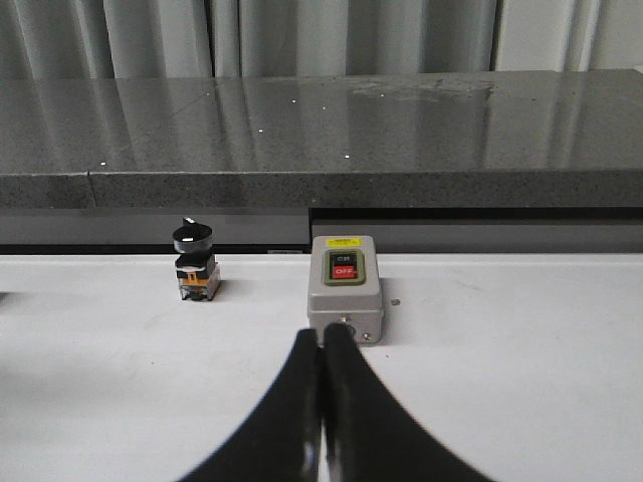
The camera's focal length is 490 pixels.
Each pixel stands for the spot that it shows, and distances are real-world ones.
Judging from the image, how far is point (144, 216) from point (484, 364)?
The distance is about 14.6 inches.
Judging from the image, how far is point (382, 458) from point (95, 377)?
The distance is about 14.6 inches.
Judging from the image, how far is point (546, 34) from point (281, 289)?
The distance is about 34.0 inches.
